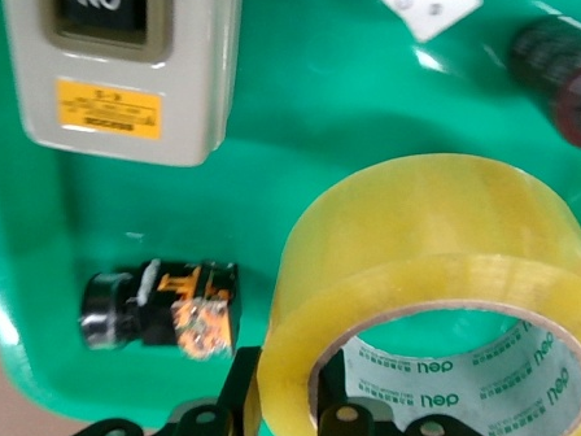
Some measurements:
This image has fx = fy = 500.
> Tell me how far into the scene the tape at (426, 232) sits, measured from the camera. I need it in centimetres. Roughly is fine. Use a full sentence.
The tape at (426, 232) is at a depth of 11 cm.
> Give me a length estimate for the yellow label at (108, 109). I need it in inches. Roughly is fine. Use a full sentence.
End to end, the yellow label at (108, 109) spans about 1 in.
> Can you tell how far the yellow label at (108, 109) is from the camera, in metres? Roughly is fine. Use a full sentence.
The yellow label at (108, 109) has a depth from the camera of 0.15 m.
